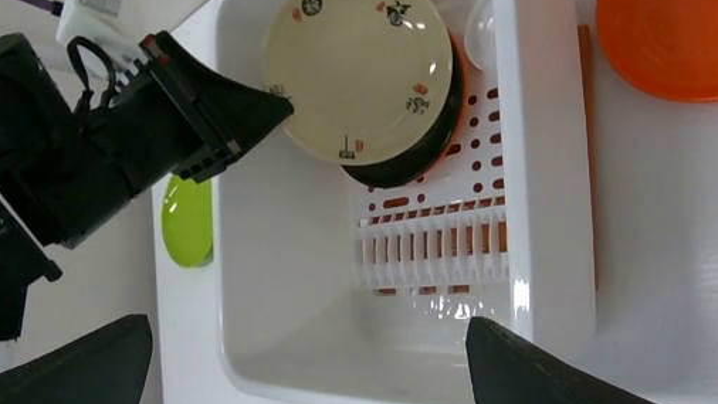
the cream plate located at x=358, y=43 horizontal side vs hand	right
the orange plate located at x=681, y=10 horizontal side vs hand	right
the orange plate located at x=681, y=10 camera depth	370 mm
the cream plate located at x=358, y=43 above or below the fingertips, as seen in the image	above
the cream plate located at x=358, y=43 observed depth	454 mm
